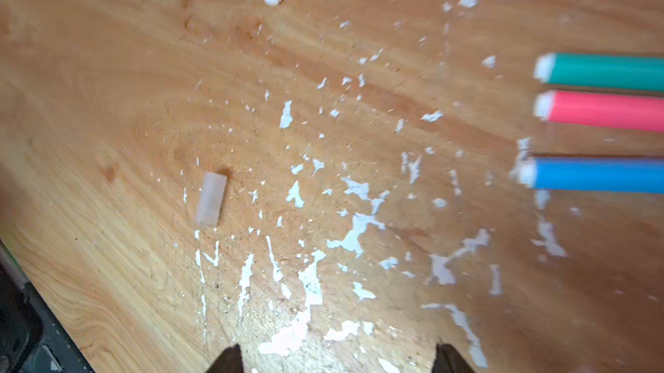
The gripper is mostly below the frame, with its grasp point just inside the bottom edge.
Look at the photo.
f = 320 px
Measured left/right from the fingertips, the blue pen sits 11 cm to the right.
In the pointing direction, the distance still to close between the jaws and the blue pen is 8 cm.
